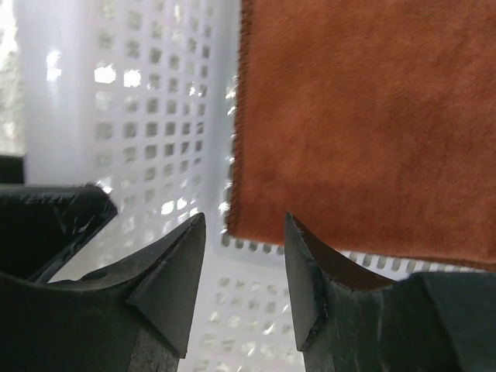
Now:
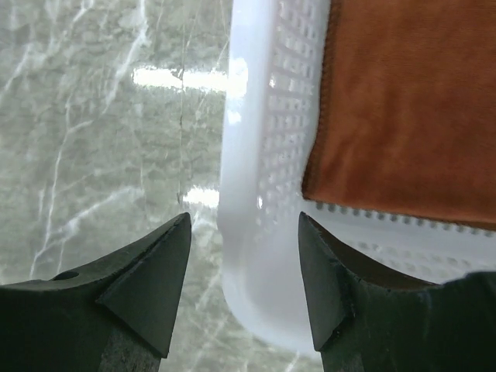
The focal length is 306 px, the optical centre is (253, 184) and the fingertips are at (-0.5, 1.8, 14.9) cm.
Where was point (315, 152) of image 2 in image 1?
[235, 183]
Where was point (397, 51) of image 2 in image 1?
[328, 63]
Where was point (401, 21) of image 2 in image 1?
[330, 28]
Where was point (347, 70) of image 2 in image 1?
[267, 88]
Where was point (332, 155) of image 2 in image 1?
[252, 188]
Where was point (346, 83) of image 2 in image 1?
[267, 103]
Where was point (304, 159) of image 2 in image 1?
[219, 191]
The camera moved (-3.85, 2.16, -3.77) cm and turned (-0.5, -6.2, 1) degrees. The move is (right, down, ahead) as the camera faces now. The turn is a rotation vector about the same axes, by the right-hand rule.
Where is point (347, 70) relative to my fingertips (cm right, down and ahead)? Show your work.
Match in image 1: (267, 88)
Lens distortion: small
Corrected for the turn = (267, 88) rotated by (0.5, 6.2, -1) degrees = (299, 83)
Shift in x = 299 - 347 = -48 px
Pixels from centre = 299 - 253 = 46 px
Depth = (focal length · move right - pixels from centre · move ahead) / shift = (306 · (-3.85) - 46 · (-3.77)) / (-48) = (-1178.1 - (-173.42)) / (-48) = -1004.68 / (-48) = 20.9 cm
Right of the camera = (x - centre x) · depth / focal length = (347 - 253) · 20.9 / 306 = 6.4 cm
Down from the camera = (y - centre y) · depth / focal length = (70 - 184) · 20.9 / 306 = -7.8 cm
Offset = (right, down, depth) - fingertips = (6.4, -7.8, 20.9) - (-0.5, 1.8, 14.9) = (6.9, -9.6, 6.0) cm
Between the fingers? no
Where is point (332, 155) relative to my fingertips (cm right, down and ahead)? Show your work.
Match in image 1: (252, 188)
Lens distortion: small
Corrected for the turn = (252, 188) rotated by (0.5, 6.2, -1) degrees = (285, 185)
Shift in x = 285 - 332 = -47 px
Pixels from centre = 285 - 253 = 32 px
Depth = (focal length · move right - pixels from centre · move ahead) / shift = (306 · (-3.85) - 32 · (-3.77)) / (-47) = (-1178.1 - (-120.64)) / (-47) = -1057.46 / (-47) = 22.5 cm
Right of the camera = (x - centre x) · depth / focal length = (332 - 253) · 22.5 / 306 = 5.8 cm
Down from the camera = (y - centre y) · depth / focal length = (155 - 184) · 22.5 / 306 = -2.1 cm
Offset = (right, down, depth) - fingertips = (5.8, -2.1, 22.5) - (-0.5, 1.8, 14.9) = (6.3, -3.9, 7.6) cm
Between the fingers? no
